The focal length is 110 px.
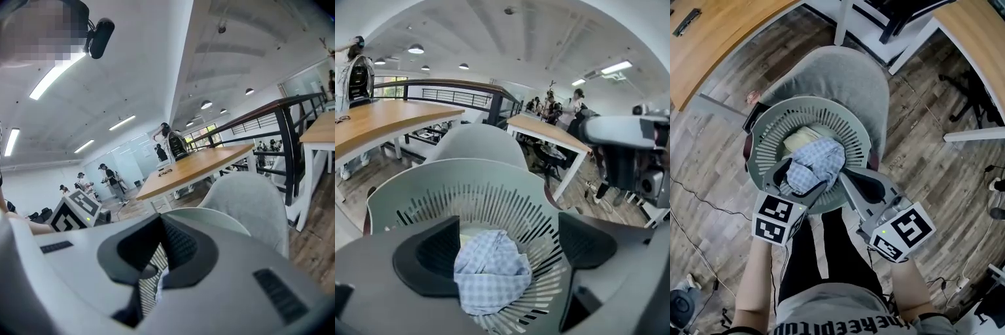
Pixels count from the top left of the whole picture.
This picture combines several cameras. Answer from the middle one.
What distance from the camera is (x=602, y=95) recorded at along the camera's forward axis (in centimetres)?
319.8

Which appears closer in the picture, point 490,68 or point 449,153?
point 449,153

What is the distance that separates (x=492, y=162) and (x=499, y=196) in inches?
4.19

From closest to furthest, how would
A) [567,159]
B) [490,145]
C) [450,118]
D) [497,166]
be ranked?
[497,166], [490,145], [450,118], [567,159]

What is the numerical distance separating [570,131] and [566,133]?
15.6 cm

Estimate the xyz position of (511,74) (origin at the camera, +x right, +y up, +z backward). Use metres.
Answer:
(0.362, 4.870, -4.702)

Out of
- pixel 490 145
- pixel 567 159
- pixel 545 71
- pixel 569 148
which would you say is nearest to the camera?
pixel 490 145

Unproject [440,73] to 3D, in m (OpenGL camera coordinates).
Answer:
(-3.778, 5.573, -4.887)

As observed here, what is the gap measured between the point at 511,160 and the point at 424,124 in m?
0.49

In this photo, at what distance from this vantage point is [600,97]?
329.5cm

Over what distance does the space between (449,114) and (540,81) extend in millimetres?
6118

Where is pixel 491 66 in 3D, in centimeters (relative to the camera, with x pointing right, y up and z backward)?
(-69.2, 534.2, -458.3)

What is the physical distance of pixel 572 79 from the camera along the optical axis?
13.270 ft

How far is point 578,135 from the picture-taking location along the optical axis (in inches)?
47.29

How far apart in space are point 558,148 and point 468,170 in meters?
1.53

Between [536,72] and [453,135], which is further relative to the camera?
[536,72]

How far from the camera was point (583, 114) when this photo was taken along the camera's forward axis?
3.724ft

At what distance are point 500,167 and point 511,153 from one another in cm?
9.2

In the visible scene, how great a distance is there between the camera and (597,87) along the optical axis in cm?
326.8

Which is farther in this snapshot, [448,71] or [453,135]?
[448,71]

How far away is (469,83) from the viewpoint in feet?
2.75

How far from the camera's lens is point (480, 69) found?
15.606ft

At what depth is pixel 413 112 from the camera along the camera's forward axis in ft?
1.55
